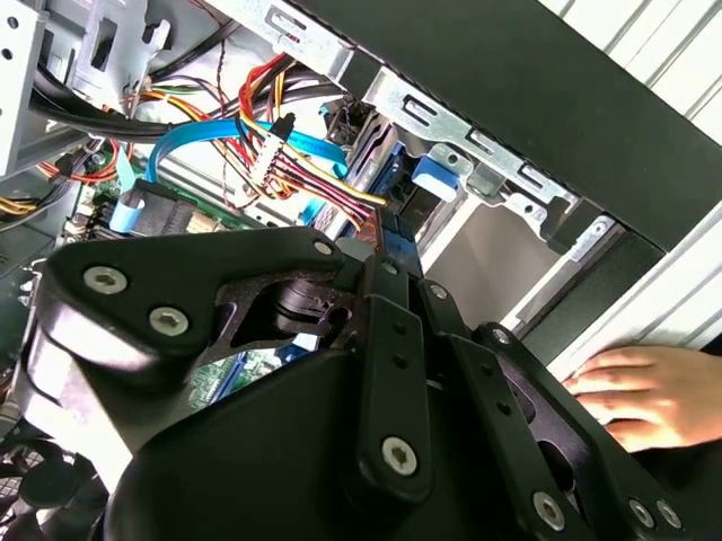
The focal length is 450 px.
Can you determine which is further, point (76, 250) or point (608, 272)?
point (608, 272)

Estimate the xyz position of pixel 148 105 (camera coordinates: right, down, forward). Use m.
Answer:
(-0.140, -0.108, 0.292)

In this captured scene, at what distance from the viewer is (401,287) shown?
11.9 cm

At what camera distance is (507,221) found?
0.260m

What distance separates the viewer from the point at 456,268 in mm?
299

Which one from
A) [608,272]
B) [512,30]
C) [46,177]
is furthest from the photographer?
[46,177]

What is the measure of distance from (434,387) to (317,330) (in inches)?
1.34

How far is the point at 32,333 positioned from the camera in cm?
7.0

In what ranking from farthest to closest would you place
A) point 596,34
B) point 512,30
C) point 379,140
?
point 596,34 → point 379,140 → point 512,30

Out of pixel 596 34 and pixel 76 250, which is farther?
pixel 596 34

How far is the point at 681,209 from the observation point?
0.150 metres

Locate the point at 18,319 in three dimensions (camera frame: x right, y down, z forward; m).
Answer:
(-0.267, 0.040, 0.346)

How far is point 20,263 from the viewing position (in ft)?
1.009

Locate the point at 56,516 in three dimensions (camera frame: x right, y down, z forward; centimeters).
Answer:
(-21.6, 17.7, 31.5)

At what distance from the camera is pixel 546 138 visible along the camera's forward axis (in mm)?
140

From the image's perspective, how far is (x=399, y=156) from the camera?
170 mm

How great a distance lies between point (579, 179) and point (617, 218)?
22 millimetres

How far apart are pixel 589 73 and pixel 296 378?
122mm

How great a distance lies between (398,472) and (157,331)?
0.135ft

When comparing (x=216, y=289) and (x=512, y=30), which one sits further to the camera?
(x=512, y=30)

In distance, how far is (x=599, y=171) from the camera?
14.5cm

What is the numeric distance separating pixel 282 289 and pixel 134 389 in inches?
1.75

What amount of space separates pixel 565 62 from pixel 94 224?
1.029 feet
